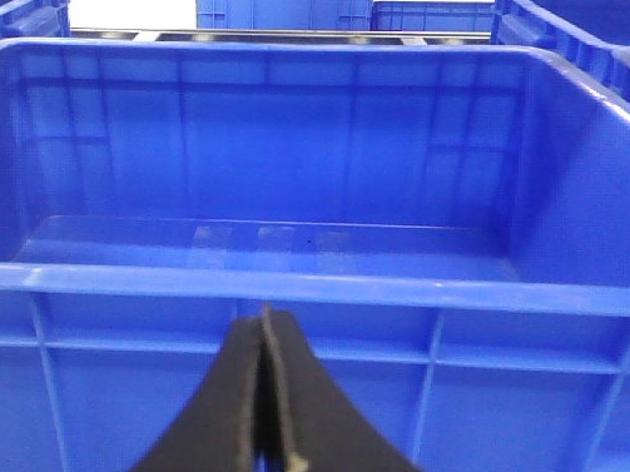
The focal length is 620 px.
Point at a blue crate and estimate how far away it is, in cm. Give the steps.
Pixel: (227, 3)
Edge pixels: (196, 3), (371, 5)
Size in the image = sqrt((371 - 196)^2 + (5 - 3)^2) = 175 px
Physical size ≈ 42.4 cm
Depth = focal length * physical size / size in the image = 620 * 42.4 / 175 = 150.2 cm
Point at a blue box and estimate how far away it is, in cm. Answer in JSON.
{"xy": [593, 6], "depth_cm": 75.9}
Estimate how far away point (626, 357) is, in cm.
20.7
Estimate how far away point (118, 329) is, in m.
0.222
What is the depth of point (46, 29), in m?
0.713
